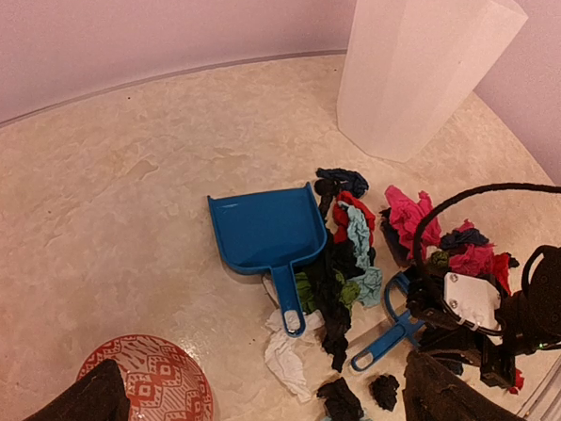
> Relative to my gripper, is the blue plastic dustpan at [269, 228] on the left or the right?
right
> Euclidean distance, fingertips → the blue plastic brush at [385, 338]?
about 27.8 cm
> How far must you still advance to be level with the blue plastic dustpan at [269, 228]?
about 27.6 cm
